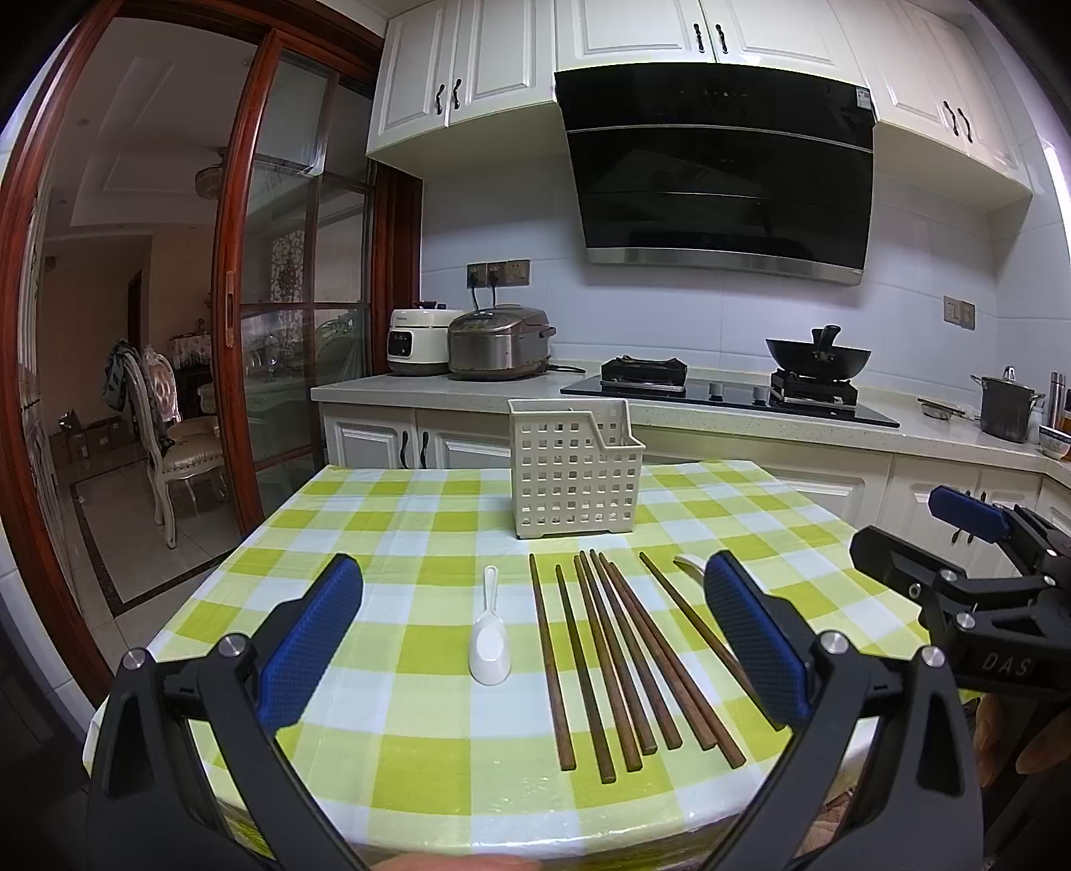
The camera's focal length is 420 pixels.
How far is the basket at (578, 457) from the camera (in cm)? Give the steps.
Physical span ≈ 14.4 cm
Edge pixels: (512, 469), (640, 465)
Apparent span = sqrt((640 - 512)^2 + (469 - 465)^2) = 128 px
Distance from the camera = focal length * physical span / apparent span = 420 * 14.4 / 128 = 47.2 cm
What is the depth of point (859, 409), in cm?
80.1
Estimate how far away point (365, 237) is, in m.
1.434
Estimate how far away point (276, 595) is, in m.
0.327
